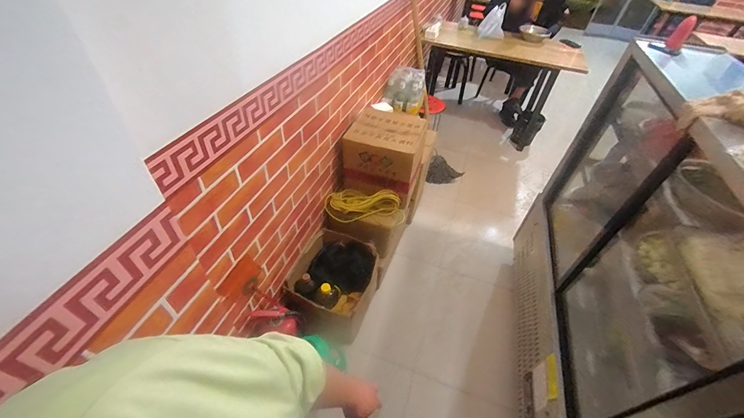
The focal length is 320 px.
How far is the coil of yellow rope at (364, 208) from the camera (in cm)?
153.2
